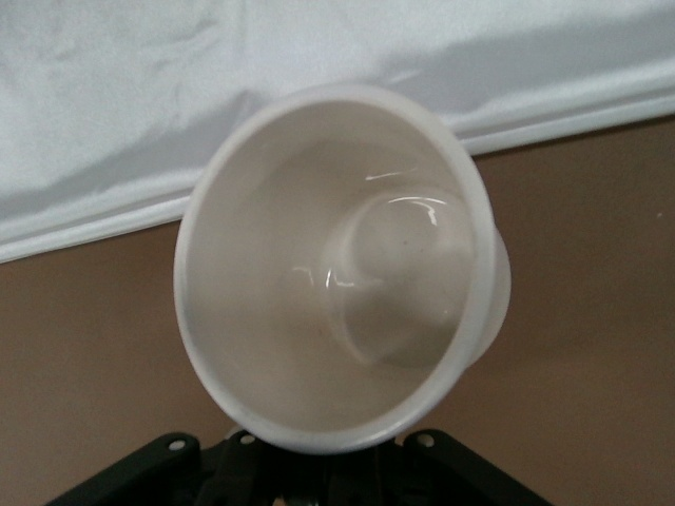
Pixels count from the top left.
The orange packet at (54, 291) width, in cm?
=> not in this picture
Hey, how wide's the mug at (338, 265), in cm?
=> 9.1
